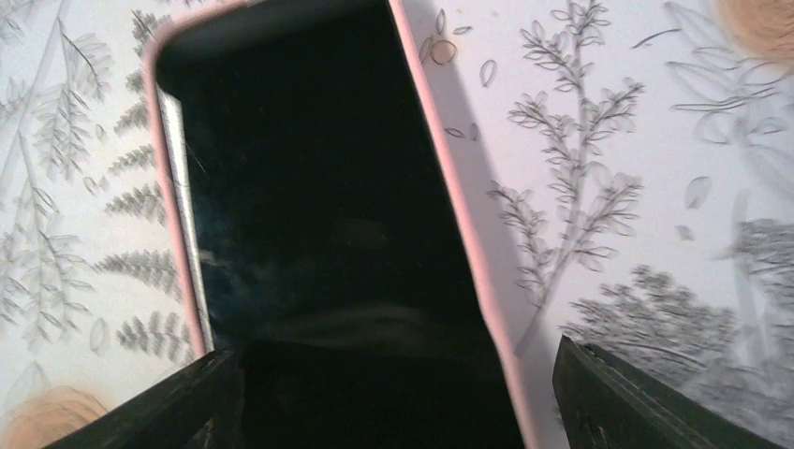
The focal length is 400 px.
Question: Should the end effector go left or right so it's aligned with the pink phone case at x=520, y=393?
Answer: right

